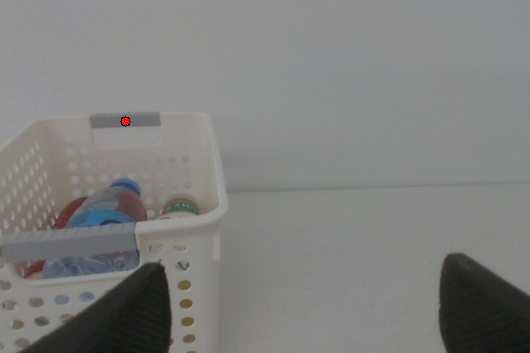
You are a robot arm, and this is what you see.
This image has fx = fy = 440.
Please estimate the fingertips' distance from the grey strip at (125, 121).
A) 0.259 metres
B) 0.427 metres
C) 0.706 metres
B
